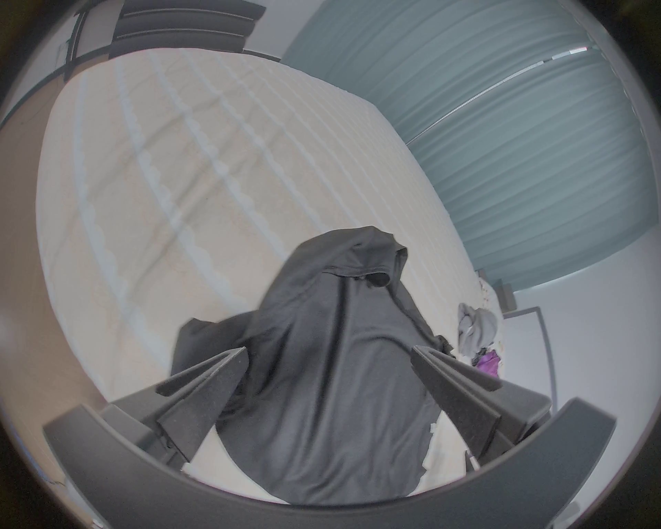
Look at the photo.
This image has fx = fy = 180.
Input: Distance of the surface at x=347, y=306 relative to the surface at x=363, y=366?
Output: 84 mm
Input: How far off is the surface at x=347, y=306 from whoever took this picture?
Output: 213 mm
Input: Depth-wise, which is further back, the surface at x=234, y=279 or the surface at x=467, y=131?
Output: the surface at x=467, y=131
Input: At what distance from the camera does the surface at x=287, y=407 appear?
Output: 136 mm
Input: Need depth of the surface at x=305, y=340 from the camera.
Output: 171 mm
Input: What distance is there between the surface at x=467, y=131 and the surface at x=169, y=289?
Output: 1689 mm
